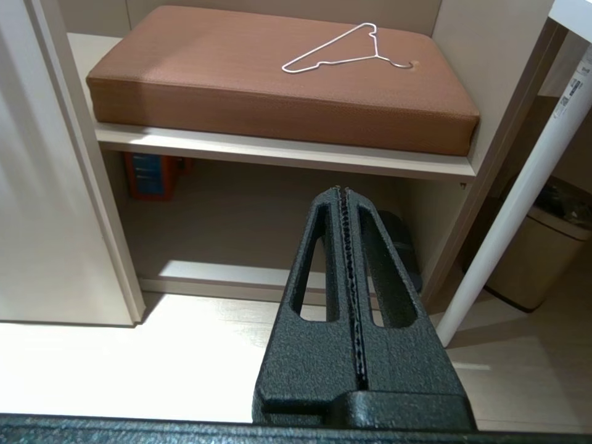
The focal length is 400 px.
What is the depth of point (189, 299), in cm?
94.2
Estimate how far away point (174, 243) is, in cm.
100.1
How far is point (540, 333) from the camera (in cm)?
94.1
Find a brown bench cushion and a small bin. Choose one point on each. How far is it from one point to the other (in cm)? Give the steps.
Brown bench cushion: at (189, 76), depth ≈ 67.4 cm
Small bin: at (567, 213), depth ≈ 81.6 cm
Gap across the image ≈ 77.7 cm
Depth gap = 81.6 - 67.4 = 14.2 cm
Distance = sqrt(gap across the image^2 + depth gap^2) = sqrt(77.7^2 + 14.2^2) = 79.0 cm
